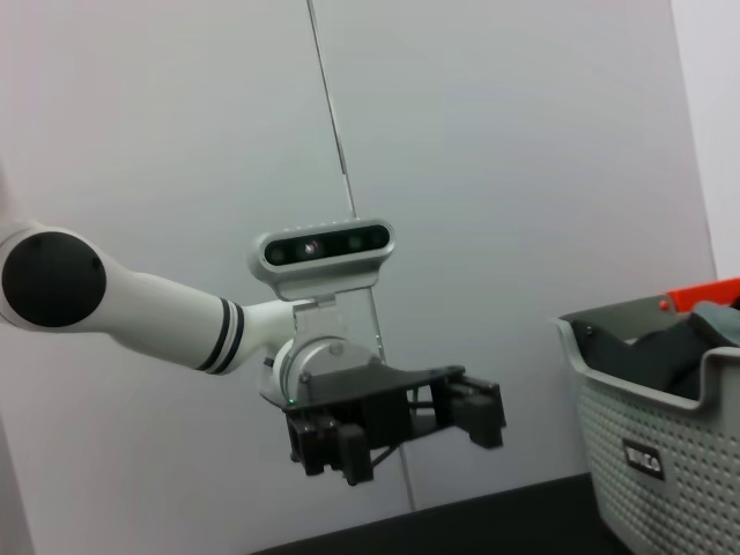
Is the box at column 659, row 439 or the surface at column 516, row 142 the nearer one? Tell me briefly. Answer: The box at column 659, row 439 sits closer.
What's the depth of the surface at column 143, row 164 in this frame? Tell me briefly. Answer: Around 0.719 m.
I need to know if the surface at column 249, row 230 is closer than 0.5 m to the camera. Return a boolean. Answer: false
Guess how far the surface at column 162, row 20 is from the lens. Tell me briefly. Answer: I'd say 0.721 m.
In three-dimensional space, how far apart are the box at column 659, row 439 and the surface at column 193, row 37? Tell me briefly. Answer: Estimated: 0.577 m.
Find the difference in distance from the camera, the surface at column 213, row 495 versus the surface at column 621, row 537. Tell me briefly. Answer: 0.157 m behind.
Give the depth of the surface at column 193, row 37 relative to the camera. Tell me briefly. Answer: Depth: 0.725 m.
